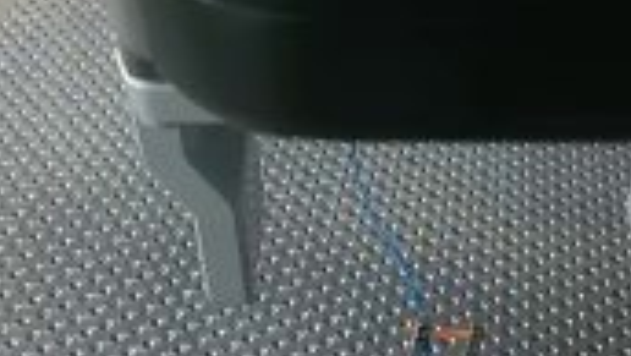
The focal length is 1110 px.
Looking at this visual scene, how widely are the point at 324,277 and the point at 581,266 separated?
19.3cm

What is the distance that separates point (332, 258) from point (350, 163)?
11.8 centimetres

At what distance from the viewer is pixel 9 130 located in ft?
2.86

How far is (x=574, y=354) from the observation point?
0.74 metres

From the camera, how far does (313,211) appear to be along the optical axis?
2.726 feet

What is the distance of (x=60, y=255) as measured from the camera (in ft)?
2.50

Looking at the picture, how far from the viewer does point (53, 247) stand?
76.9cm

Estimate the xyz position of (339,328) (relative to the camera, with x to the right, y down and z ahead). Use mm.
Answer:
(16, 100, 733)

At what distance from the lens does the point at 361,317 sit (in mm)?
744

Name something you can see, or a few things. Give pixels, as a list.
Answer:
- clip (445,335)

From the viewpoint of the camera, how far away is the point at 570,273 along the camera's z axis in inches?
31.64

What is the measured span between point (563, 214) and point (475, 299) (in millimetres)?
133

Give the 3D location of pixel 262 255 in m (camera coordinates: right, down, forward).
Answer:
(-0.037, 0.054, 0.784)

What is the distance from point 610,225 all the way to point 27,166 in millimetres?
444

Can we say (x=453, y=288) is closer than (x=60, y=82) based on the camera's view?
Yes

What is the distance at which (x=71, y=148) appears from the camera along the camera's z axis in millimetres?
860
